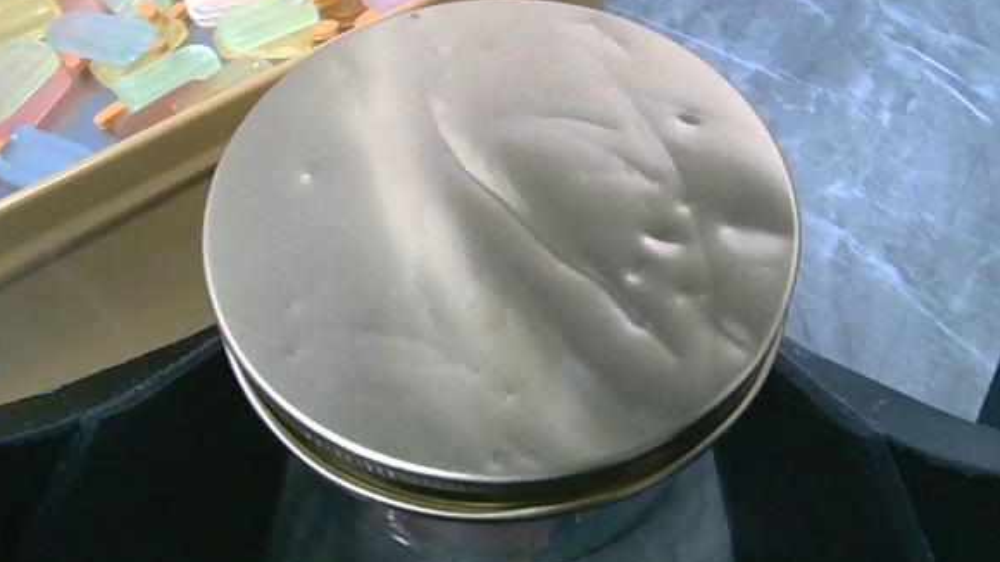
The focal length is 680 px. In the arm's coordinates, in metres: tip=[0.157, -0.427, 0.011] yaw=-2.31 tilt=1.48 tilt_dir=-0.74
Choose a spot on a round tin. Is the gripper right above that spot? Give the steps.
Round tin: pixel (502, 224)
Going straight down, the gripper lands at: (505, 310)
Offset right in the picture ≈ 0.000 m
Offset up in the picture ≈ -0.020 m (measured parallel to the ground, though from here the point appears above the landing spot)
Picture right, in the arm's axes = (cos(yaw), sin(yaw)) = (cos(-2.31), sin(-2.31)) = (-0.674, -0.739)
Picture up, in the arm's axes = (-sin(yaw), cos(yaw)) = (0.739, -0.674)
Move = offset right * picture right + offset up * picture up = 0.000 * (-0.674, -0.739) + (-0.020) * (0.739, -0.674) = (-0.015, 0.013) m
New position = tip + move = (0.157, -0.427) + (-0.015, 0.013) = (0.142, -0.414) m
Distance to move = sqrt((-0.015)^2 + 0.013^2) = 0.01985 m
Lined up (within 0.02 m)? 0.01985 < 0.02, so yes
